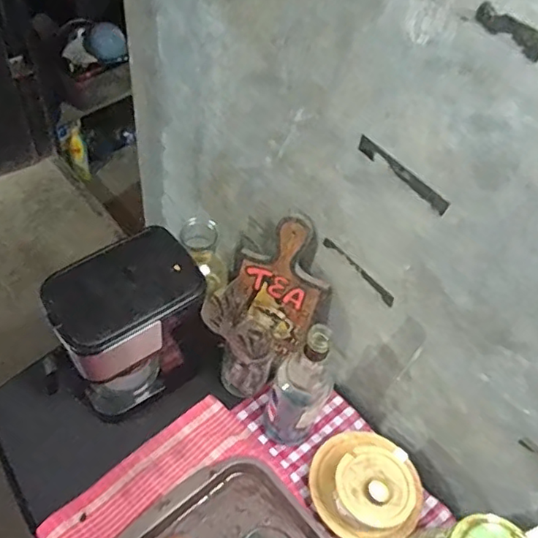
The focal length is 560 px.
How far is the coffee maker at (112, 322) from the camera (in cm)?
81.6
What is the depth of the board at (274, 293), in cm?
83.1
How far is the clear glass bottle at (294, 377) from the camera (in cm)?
76.7
